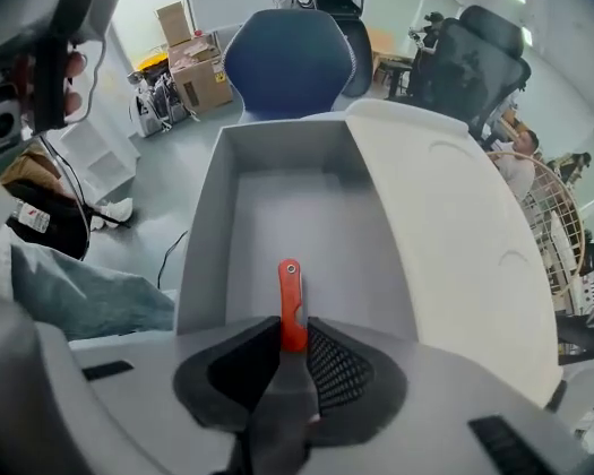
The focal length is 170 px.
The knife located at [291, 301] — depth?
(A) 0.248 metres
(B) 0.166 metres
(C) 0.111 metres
C

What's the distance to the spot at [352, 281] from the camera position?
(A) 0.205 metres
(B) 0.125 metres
B

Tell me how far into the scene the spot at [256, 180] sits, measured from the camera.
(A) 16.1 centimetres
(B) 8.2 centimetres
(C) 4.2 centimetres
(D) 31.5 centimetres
A

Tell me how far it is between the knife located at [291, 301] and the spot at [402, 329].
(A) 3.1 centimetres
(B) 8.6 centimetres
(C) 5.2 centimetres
B

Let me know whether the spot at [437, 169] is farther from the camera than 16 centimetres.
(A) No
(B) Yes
A

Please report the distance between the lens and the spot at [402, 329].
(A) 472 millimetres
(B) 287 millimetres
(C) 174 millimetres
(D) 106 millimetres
D

